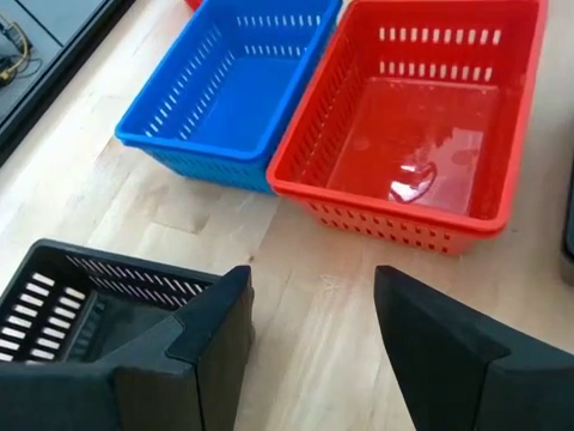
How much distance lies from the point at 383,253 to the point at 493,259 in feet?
0.20

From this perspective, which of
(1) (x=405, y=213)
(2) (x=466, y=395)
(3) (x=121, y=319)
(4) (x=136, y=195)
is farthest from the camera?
(4) (x=136, y=195)

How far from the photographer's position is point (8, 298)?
0.23 metres

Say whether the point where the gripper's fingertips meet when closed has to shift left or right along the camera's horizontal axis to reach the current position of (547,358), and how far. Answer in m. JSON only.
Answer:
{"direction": "right", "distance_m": 0.031}

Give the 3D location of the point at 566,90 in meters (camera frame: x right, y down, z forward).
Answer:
(0.185, -0.083, 0.259)

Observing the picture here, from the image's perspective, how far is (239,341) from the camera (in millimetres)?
89

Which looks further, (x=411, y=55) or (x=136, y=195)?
(x=136, y=195)

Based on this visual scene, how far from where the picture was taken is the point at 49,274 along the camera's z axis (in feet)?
0.79

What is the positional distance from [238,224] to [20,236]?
198 millimetres

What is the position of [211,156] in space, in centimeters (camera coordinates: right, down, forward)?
(-4.6, -3.5, 23.1)

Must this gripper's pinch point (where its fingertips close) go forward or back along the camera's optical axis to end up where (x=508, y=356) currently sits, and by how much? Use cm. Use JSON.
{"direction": "back", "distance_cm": 5.1}

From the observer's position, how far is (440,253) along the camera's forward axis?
22.5 cm

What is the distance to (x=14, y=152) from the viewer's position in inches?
15.05

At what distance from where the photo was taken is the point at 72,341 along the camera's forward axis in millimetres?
256

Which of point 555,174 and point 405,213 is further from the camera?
point 555,174

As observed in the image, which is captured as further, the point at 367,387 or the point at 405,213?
the point at 367,387

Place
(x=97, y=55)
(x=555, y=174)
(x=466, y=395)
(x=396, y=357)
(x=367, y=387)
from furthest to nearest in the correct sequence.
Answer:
(x=97, y=55), (x=555, y=174), (x=367, y=387), (x=396, y=357), (x=466, y=395)

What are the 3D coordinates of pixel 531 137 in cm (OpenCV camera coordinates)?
(15.6, -5.0, 24.9)

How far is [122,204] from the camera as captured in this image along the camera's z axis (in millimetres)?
309

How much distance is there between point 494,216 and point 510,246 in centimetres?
6.3

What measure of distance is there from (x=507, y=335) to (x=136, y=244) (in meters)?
0.27

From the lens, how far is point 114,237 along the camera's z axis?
11.58 inches

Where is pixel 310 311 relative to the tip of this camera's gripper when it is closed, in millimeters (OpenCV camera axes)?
(6, 37, 118)

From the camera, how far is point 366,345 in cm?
21.1

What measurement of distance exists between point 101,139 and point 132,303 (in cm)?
17.6

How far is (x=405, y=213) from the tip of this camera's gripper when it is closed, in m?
0.08

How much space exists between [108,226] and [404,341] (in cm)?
27.3
